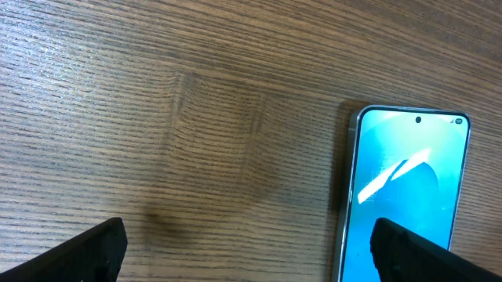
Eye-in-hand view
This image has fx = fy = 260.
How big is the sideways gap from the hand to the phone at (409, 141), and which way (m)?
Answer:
Right by 0.083m
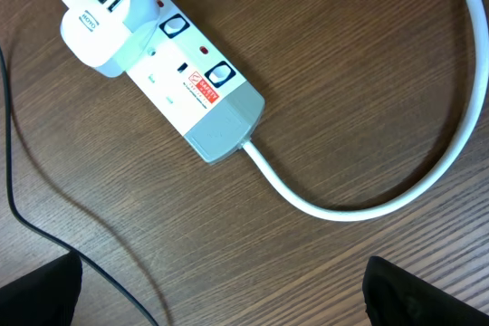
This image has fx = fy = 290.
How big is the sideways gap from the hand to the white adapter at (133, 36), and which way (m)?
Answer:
Left by 0.063m
